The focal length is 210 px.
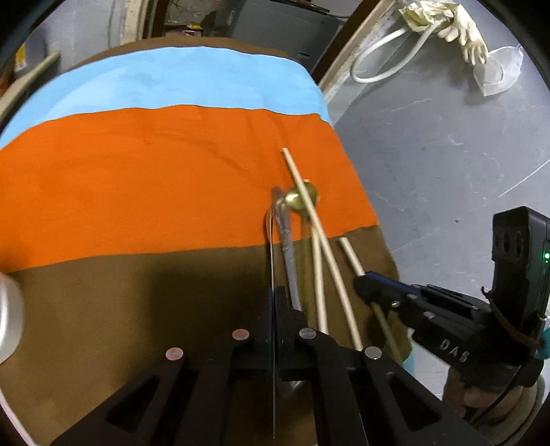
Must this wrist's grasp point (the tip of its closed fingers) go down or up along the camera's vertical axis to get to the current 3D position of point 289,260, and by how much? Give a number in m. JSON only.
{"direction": "up", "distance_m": 0.020}

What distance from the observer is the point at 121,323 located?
9.6 centimetres

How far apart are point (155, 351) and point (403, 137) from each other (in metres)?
0.777

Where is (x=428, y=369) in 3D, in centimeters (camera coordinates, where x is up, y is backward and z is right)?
(-46.0, -48.0, 55.2)

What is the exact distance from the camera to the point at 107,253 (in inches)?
4.21

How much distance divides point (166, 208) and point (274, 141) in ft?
0.415

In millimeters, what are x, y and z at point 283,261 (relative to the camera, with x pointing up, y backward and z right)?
(-16, -152, 8)

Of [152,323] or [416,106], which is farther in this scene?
[416,106]

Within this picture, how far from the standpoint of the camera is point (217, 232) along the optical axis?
0.143 meters

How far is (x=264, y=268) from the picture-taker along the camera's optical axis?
0.145 metres

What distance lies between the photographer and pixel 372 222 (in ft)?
0.709

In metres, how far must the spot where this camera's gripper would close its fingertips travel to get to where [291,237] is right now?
0.050

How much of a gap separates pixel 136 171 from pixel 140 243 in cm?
5.9

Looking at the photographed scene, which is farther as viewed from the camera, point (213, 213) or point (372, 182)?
point (372, 182)

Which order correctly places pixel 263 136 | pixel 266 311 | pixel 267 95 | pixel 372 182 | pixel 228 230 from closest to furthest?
pixel 266 311
pixel 228 230
pixel 263 136
pixel 267 95
pixel 372 182

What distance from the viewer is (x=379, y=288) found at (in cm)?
14.2

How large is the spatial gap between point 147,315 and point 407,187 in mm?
723

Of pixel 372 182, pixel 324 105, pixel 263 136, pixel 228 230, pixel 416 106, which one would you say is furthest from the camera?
pixel 372 182

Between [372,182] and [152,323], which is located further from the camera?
[372,182]

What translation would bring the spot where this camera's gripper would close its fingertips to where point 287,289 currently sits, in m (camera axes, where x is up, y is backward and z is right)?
(0.000, -0.015, 0.011)

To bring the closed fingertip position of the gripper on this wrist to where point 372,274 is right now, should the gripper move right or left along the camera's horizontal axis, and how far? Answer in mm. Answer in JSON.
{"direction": "right", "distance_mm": 83}

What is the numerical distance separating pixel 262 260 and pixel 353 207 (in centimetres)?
12.1

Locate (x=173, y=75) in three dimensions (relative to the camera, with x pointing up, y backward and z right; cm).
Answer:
(19.7, -17.5, -11.8)

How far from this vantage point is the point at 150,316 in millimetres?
105

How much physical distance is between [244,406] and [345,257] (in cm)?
14.1

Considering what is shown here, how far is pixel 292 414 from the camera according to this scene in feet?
0.354

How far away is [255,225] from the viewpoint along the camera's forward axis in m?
0.156
